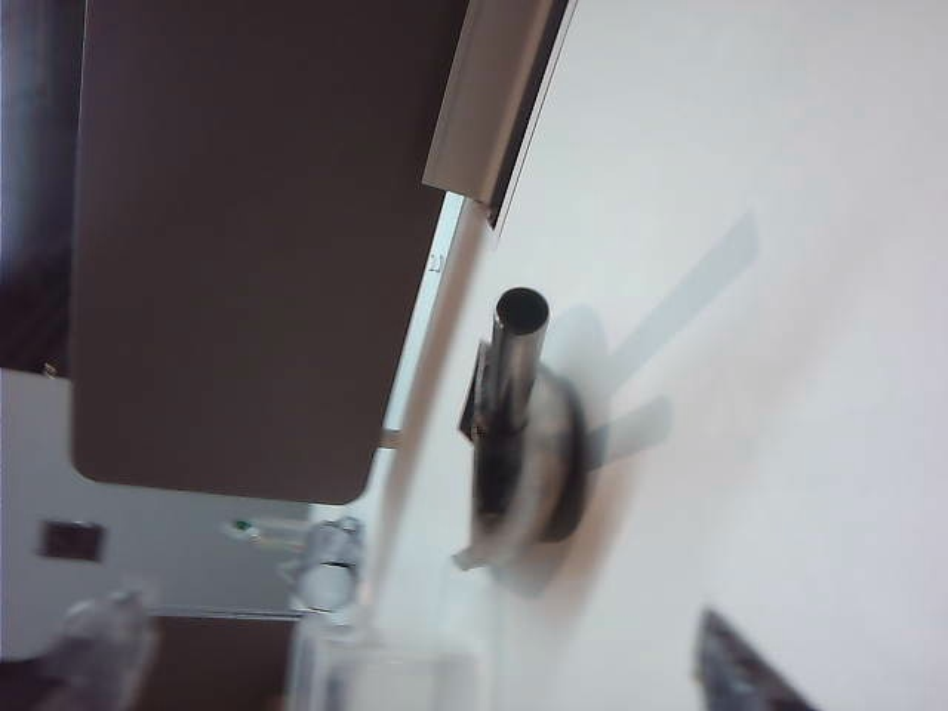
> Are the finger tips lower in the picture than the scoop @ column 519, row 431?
Yes.
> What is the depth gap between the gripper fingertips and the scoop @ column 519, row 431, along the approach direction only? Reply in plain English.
The forward offset of the scoop @ column 519, row 431 from the gripper's fingertips along the tool axis is 0.182m.
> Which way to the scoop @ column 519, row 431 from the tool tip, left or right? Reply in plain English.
Horizontally, the scoop @ column 519, row 431 is offset from the gripper to the right.
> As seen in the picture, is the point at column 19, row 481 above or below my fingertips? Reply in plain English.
In the picture, the point at column 19, row 481 is above the fingertips.
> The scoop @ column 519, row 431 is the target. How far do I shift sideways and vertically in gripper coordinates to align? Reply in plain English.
The sideways and vertical offset from the gripper's axis to the scoop @ column 519, row 431 is 0.022m to the right and 0.110m down.
